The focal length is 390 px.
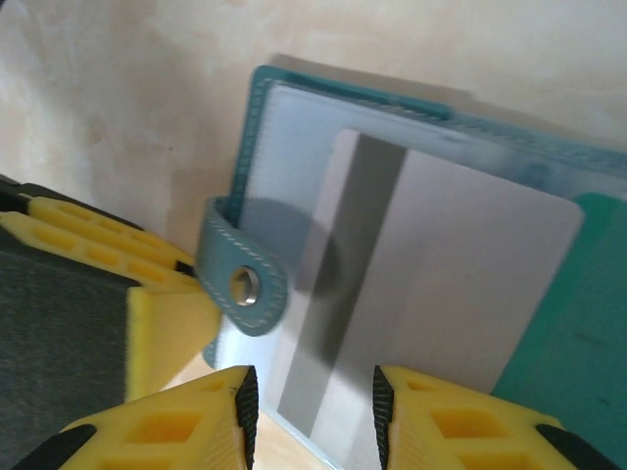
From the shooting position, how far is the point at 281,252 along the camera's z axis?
0.107 m

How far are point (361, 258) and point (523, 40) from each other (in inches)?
2.28

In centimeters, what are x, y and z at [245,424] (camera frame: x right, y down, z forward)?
(-1.5, 4.2, 8.6)

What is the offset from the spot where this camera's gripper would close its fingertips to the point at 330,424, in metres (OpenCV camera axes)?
(0.004, 0.016, 0.014)

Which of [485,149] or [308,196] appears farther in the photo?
[308,196]

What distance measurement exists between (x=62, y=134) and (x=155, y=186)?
72mm

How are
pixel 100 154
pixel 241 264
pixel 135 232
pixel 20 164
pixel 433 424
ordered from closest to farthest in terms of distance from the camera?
pixel 433 424
pixel 241 264
pixel 135 232
pixel 100 154
pixel 20 164

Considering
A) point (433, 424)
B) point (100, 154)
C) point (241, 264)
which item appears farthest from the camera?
point (100, 154)

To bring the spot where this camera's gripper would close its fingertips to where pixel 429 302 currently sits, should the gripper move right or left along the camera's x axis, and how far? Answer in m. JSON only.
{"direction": "right", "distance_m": 0.025}

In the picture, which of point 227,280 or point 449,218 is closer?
point 449,218

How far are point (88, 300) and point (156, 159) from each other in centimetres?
7.7

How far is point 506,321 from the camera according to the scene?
0.077m

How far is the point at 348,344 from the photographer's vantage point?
0.099m

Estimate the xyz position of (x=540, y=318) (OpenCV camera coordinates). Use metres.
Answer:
(0.044, 0.015, 0.074)

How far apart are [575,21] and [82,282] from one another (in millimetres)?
116

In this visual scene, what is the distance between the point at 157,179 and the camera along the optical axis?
149 mm

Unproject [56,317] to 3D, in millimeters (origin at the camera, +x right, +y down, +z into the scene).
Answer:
(-57, 17, 84)

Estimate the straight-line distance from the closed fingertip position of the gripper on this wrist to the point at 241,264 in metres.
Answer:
0.035

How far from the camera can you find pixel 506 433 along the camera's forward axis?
0.205 ft

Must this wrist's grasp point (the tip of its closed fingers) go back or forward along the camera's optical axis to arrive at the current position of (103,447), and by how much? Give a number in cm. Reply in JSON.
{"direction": "back", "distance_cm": 3.6}

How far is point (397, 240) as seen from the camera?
0.088 meters

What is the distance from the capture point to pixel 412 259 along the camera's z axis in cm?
8.6

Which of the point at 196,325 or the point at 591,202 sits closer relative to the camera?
the point at 591,202

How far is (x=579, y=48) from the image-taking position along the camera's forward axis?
75 millimetres

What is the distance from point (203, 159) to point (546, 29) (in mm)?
104

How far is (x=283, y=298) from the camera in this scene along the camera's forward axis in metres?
0.091

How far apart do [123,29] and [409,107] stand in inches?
4.81
